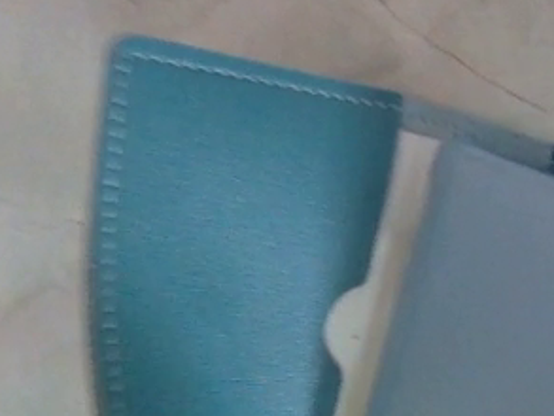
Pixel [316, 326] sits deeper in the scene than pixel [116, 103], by 0.022 metres.
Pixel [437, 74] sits 0.154 metres from the camera.
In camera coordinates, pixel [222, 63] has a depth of 0.144 metres.
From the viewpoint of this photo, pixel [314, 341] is 0.162 metres away.
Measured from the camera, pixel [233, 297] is 0.151 metres away.
